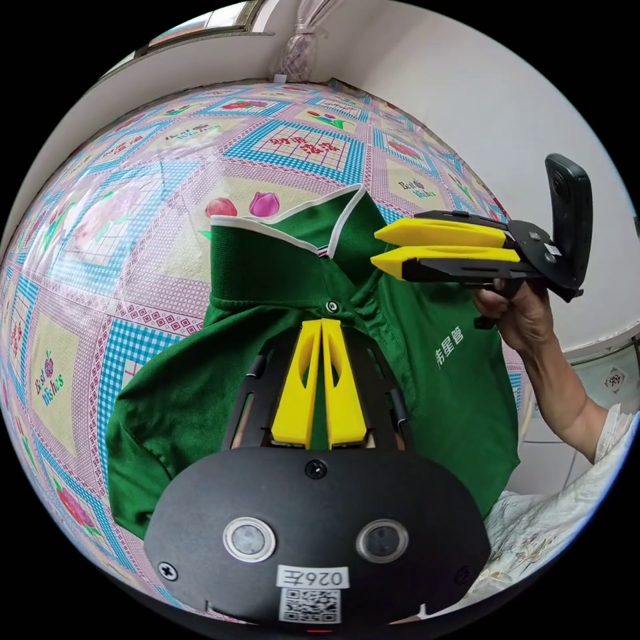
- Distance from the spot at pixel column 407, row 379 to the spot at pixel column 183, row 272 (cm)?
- About 24.2 centimeters, straight-line.
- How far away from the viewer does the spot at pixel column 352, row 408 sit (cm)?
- Somewhere near 7.1 centimeters.
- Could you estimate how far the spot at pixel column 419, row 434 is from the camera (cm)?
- I'd estimate 16.8 centimeters.
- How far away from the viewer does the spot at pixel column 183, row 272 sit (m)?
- Around 0.145 meters.
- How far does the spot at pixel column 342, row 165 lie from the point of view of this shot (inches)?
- I'd say 9.9 inches.
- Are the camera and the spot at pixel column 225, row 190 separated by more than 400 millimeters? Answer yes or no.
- No
